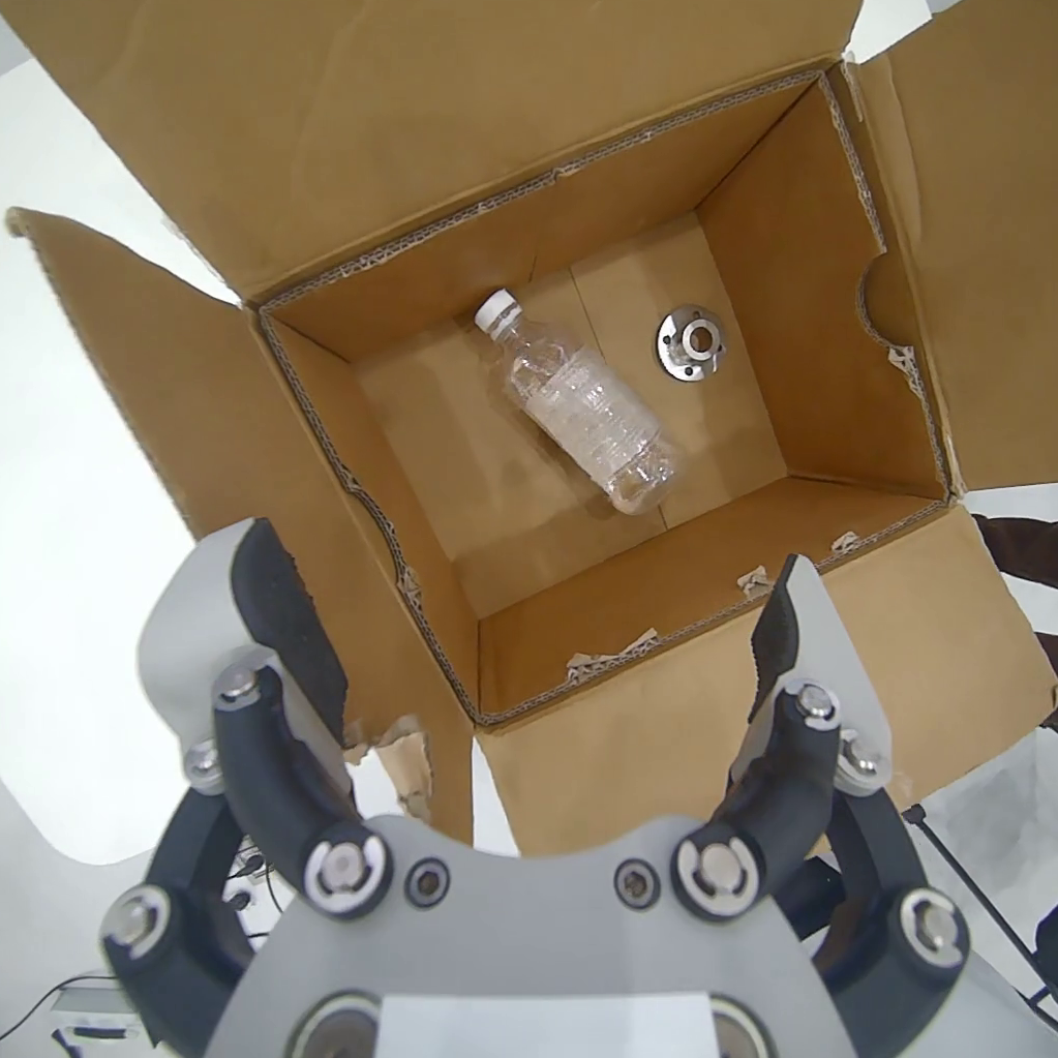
the bottle how wide
(in mm) Answer in a sentence. -> That'd be about 65 mm.
Need the farther of the flange and the box from the camera. Tell me briefly. -> Looks like the flange.
Okay, and how long is the bottle (mm)? Answer in a sentence. -> That's around 187 mm.
I'd like to know the distance between the box seen at column 826, row 327 and the bottle seen at column 584, row 402. (in mm) Answer in a sentence. -> It comes to 158 mm.
